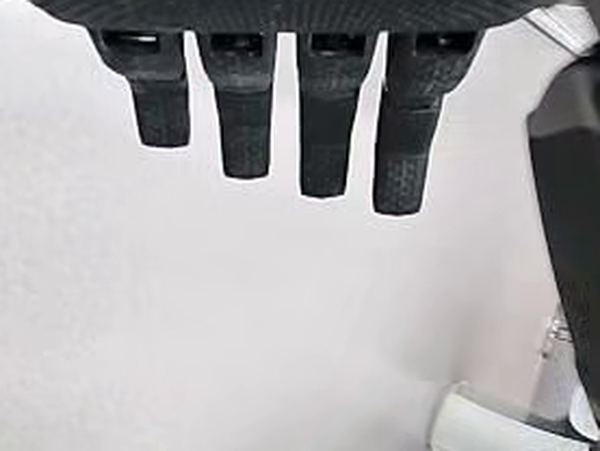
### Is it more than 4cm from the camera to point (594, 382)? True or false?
True.

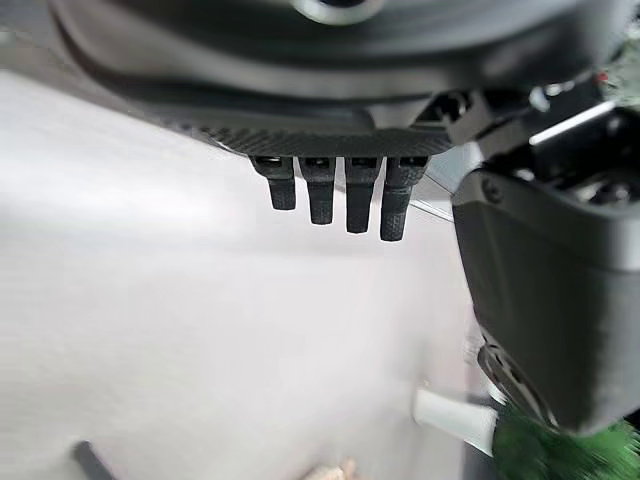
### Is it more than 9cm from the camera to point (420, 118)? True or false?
False.

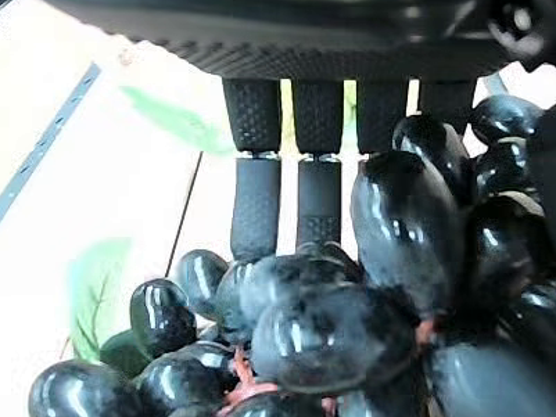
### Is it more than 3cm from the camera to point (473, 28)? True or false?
True.

